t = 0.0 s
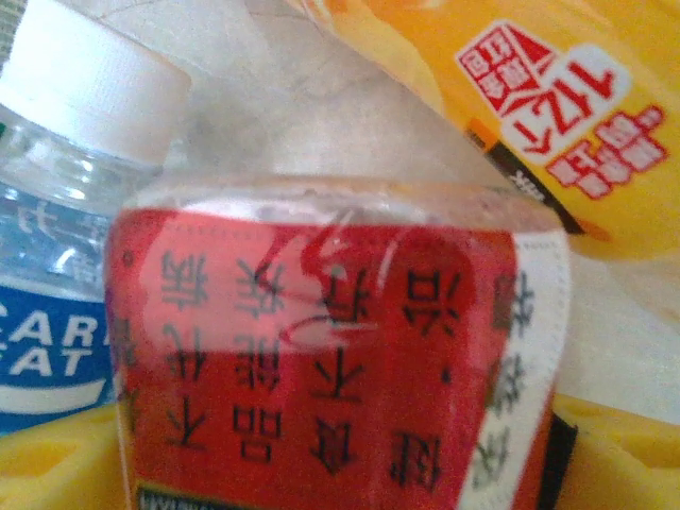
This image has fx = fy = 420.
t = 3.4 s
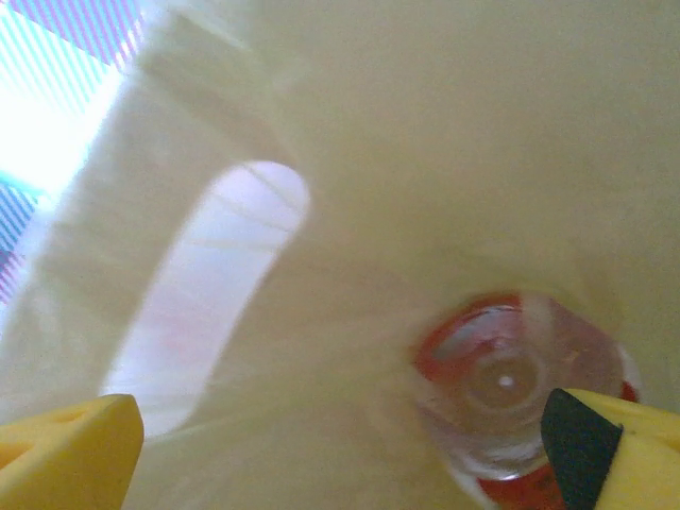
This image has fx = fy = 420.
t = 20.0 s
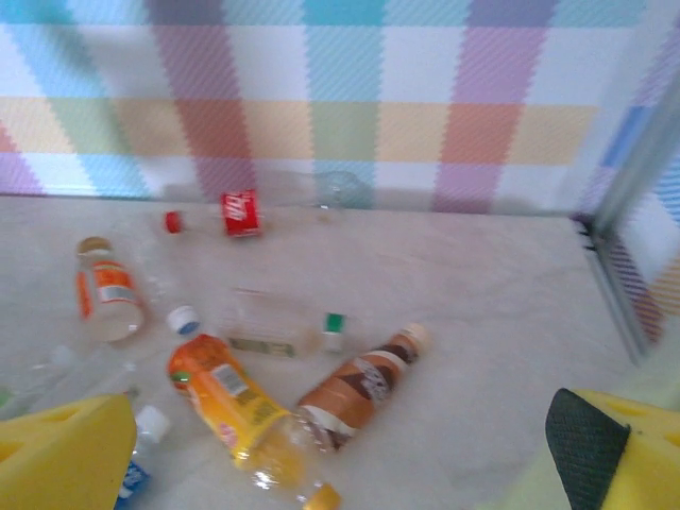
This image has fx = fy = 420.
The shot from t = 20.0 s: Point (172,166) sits 61.2 centimeters from the camera.
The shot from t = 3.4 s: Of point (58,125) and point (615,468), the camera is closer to point (615,468).
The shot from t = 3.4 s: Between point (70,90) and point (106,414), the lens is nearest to point (106,414).
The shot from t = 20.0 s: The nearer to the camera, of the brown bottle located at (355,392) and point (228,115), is the brown bottle located at (355,392).
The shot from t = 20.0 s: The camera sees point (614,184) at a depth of 56.7 centimeters.
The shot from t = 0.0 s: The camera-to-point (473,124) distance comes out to 6.5 centimeters.
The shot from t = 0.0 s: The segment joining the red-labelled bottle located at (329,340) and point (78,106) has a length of 6.1 centimeters.
